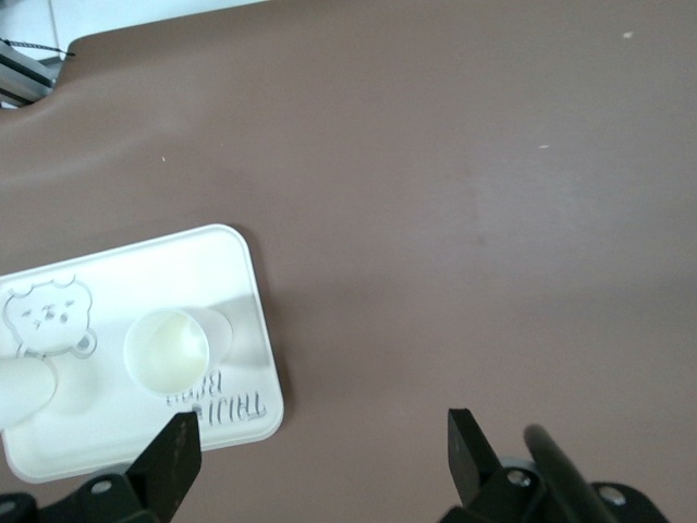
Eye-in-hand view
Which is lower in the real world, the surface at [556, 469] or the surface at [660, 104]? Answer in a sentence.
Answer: The surface at [660, 104] is lower.
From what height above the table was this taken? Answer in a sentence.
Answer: It's 41.9 centimeters up.
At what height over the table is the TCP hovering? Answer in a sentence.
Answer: I'd estimate 25.8 centimeters.
